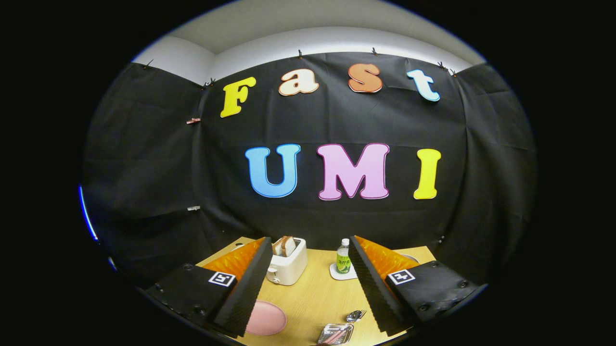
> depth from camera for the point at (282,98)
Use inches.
About 27.8 in from the camera.
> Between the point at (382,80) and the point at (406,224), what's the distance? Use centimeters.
They're about 83.1 cm apart.
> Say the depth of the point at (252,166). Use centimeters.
I'd say 82.3 cm.
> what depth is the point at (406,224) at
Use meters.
About 0.666 m from the camera.
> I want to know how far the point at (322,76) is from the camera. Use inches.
Its depth is about 24.7 in.
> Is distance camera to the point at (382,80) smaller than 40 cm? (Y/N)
N
